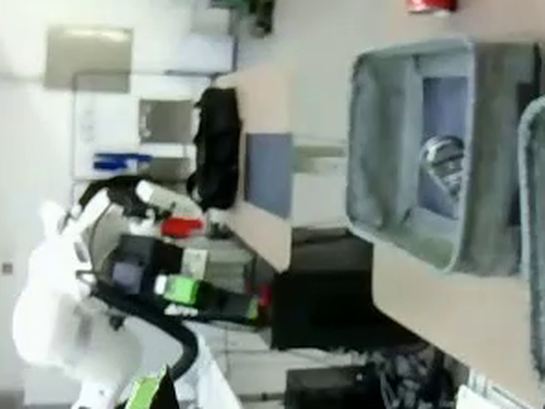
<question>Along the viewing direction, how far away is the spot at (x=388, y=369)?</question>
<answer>Roughly 111.3 in.</answer>
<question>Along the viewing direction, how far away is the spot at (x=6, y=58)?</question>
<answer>Roughly 222.4 in.</answer>
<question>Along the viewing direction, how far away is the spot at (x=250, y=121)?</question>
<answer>Roughly 91.5 in.</answer>
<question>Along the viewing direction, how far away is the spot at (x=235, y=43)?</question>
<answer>Roughly 240.3 in.</answer>
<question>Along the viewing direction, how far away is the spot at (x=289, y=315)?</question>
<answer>Roughly 75.1 in.</answer>
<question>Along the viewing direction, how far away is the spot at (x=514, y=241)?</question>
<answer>Roughly 23.0 in.</answer>
